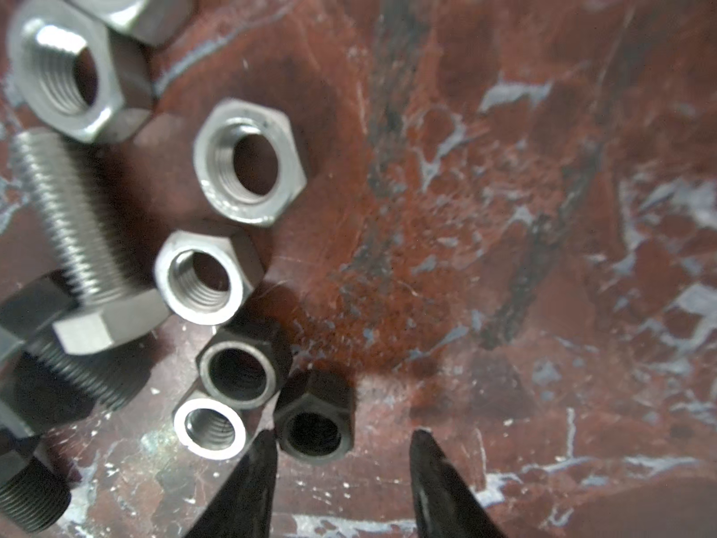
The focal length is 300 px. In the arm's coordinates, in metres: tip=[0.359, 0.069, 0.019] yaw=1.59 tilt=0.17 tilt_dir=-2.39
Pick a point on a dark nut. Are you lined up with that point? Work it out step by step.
Dark nut: pixel (29, 402)
Spot straight below the gripper: (336, 444)
Error right in the picture ≈ -0.086 m
Error up in the picture ≈ 0.017 m
Picture right, in the arm's axes = (cos(yaw), sin(yaw)) = (cos(1.59), sin(1.59)) = (-0.019, 1.000)
Picture up, in the arm's axes = (-sin(yaw), cos(yaw)) = (-1.000, -0.019)
Move = error right × picture right + error up × picture up = -0.086 × (-0.019, 1.000) + 0.017 × (-1.000, -0.019) = (-0.015, -0.086) m
Target = tip + move = (0.359, 0.069) + (-0.015, -0.086) = (0.344, -0.017) m
Distance to move = √((-0.015)² + (-0.086)²) = 0.087 m
Lined up (within 0.02 m)? 0.087 ≥ 0.02, so no
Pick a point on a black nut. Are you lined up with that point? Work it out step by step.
Black nut: pixel (316, 424)
Spot straight below the gripper: (336, 444)
Error right in the picture ≈ -0.007 m
Error up in the picture ≈ 0.001 m
Picture right, in the arm's axes = (cos(yaw), sin(yaw)) = (cos(1.59), sin(1.59)) = (-0.019, 1.000)
Picture up, in the arm's axes = (-sin(yaw), cos(yaw)) = (-1.000, -0.019)
Move = error right × picture right + error up × picture up = -0.007 × (-0.019, 1.000) + 0.001 × (-1.000, -0.019) = (-0.001, -0.007) m
Target = tip + move = (0.359, 0.069) + (-0.001, -0.007) = (0.358, 0.062) m
Distance to move = √((-0.001)² + (-0.007)²) = 0.007 m
Lined up (within 0.02 m)? 0.007 < 0.02, so yes
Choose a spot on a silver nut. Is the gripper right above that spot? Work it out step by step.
Silver nut: pixel (239, 120)
Spot straight below the gripper: (336, 444)
Error right in the picture ≈ -0.020 m
Error up in the picture ≈ 0.085 m
Picture right, in the arm's axes = (cos(yaw), sin(yaw)) = (cos(1.59), sin(1.59)) = (-0.019, 1.000)
Picture up, in the arm's axes = (-sin(yaw), cos(yaw)) = (-1.000, -0.019)
Move = error right × picture right + error up × picture up = -0.020 × (-0.019, 1.000) + 0.085 × (-1.000, -0.019) = (-0.085, -0.022) m
Target = tip + move = (0.359, 0.069) + (-0.085, -0.022) = (0.274, 0.047) m
Distance to move = √((-0.085)² + (-0.022)²) = 0.088 m
Lined up (within 0.02 m)? 0.088 ≥ 0.02, so no
